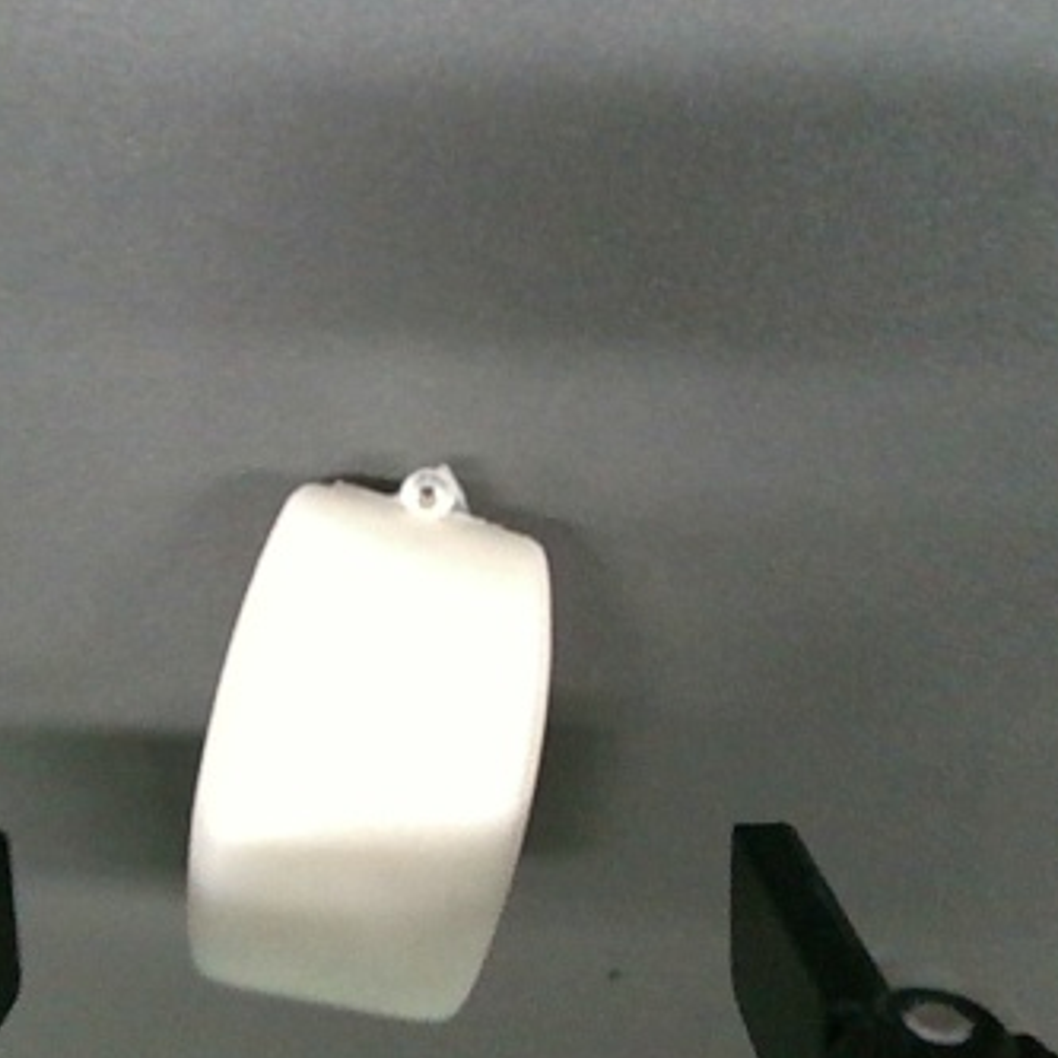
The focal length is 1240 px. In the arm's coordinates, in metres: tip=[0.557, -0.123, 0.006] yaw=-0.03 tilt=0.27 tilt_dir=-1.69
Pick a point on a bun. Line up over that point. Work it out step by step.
Bun: pixel (370, 748)
Spot straight below the gripper: (377, 908)
Error right in the picture ≈ 0.002 m
Error up in the picture ≈ 0.035 m
Picture right, in the arm's axes = (cos(yaw), sin(yaw)) = (cos(-0.03), sin(-0.03)) = (1.000, -0.030)
Picture up, in the arm's axes = (-sin(yaw), cos(yaw)) = (0.030, 1.000)
Move = error right * picture right + error up * picture up = 0.002 * (1.000, -0.030) + 0.035 * (0.030, 1.000) = (0.003, 0.035) m
Goal = tip + move = (0.557, -0.123) + (0.003, 0.035) = (0.560, -0.088) m
Length of the move = sqrt(0.003^2 + 0.035^2) = 0.035 m
Already lined up (within 0.02 m)? 0.035 >= 0.02, so no
